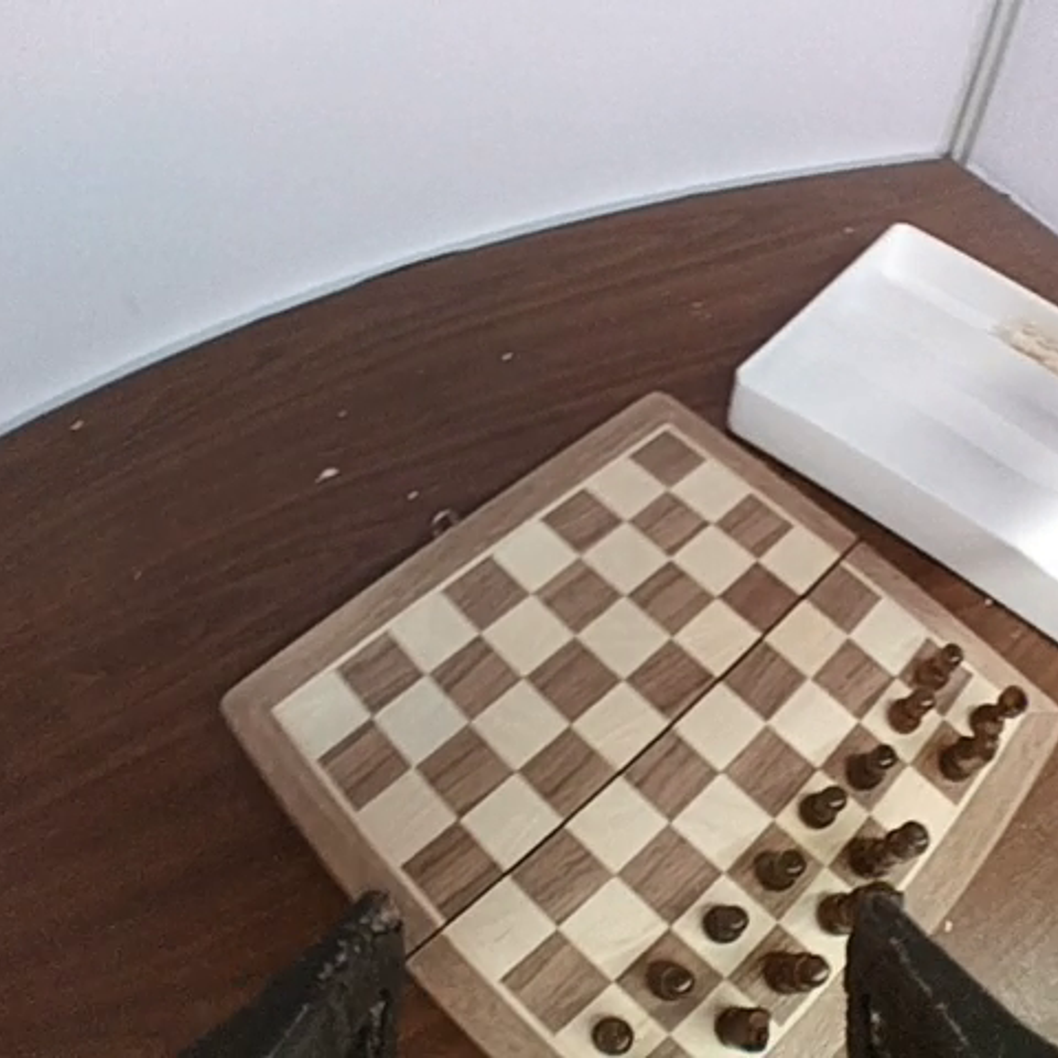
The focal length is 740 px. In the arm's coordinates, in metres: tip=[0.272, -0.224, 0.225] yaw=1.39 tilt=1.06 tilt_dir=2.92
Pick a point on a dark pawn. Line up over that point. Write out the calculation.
Dark pawn: pixel (743, 1026)
Where the gripper would land: (594, 990)
Error right in the image ≈ 0.055 m
Error up in the image ≈ -0.015 m
Image right, in the arm's axes = (cos(yaw), sin(yaw)) = (cos(1.39), sin(1.39)) = (0.180, 0.984)
Image up, in the arm's axes = (-sin(yaw), cos(yaw)) = (-0.984, 0.180)
Move = error right × image right + error up × image up = 0.055 × (0.180, 0.984) + (-0.015) × (-0.984, 0.180) = (0.025, 0.051) m
Target = tip + move = (0.272, -0.224) + (0.025, 0.051) = (0.297, -0.173) m
Distance to move = √(0.025² + 0.051²) = 0.057 m
Lined up before the move (within 0.02 m)? 0.057 ≥ 0.02, so no
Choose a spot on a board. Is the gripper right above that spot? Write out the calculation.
Board: pixel (552, 737)
Where the gripper would land: (594, 990)
Error right in the image ≈ -0.019 m
Error up in the image ≈ 0.103 m
Image right, in the arm's axes = (cos(yaw), sin(yaw)) = (cos(1.39), sin(1.39)) = (0.180, 0.984)
Image up, in the arm's axes = (-sin(yaw), cos(yaw)) = (-0.984, 0.180)
Move = error right × image right + error up × image up = -0.019 × (0.180, 0.984) + 0.103 × (-0.984, 0.180) = (-0.105, 0.000) m
Target = tip + move = (0.272, -0.224) + (-0.105, 0.000) = (0.167, -0.224) m
Distance to move = √((-0.105)² + 0.000²) = 0.105 m
Lined up (within 0.02 m)? 0.105 ≥ 0.02, so no
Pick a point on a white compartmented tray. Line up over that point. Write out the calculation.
White compartmented tray: pixel (891, 395)
Where the gripper would land: (594, 990)
Error right in the image ≈ 0.189 m
Error up in the image ≈ 0.347 m
Image right, in the arm's axes = (cos(yaw), sin(yaw)) = (cos(1.39), sin(1.39)) = (0.180, 0.984)
Image up, in the arm's axes = (-sin(yaw), cos(yaw)) = (-0.984, 0.180)
Move = error right × image right + error up × image up = 0.189 × (0.180, 0.984) + 0.347 × (-0.984, 0.180) = (-0.307, 0.248) m
Target = tip + move = (0.272, -0.224) + (-0.307, 0.248) = (-0.035, 0.024) m
Distance to move = √((-0.307)² + 0.248²) = 0.395 m
Lined up before the move (within 0.02 m)? 0.395 ≥ 0.02, so no
